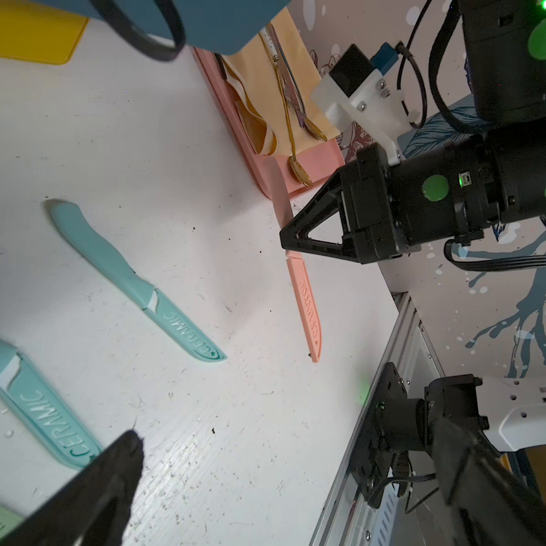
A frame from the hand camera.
what sideways move puts the gripper in line with the knife at (102, 255), in cm? Return JSON. Use signs: + is right.
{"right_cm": -13.6}
Please estimate how far the knife at (102, 255) lies ahead of the gripper tips along its pointing axis. (in cm) Return JSON.
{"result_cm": 14.0}
